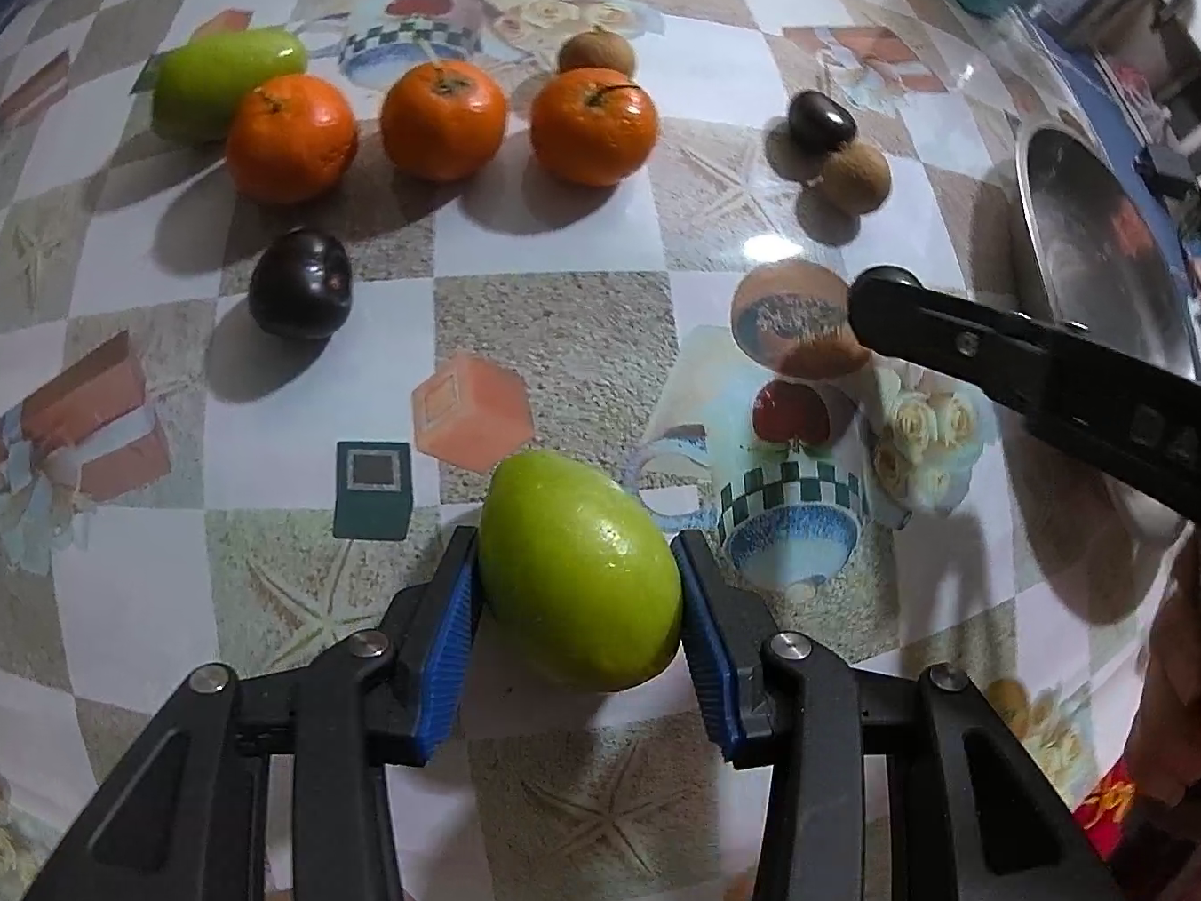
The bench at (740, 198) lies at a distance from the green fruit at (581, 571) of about thirteen centimetres.
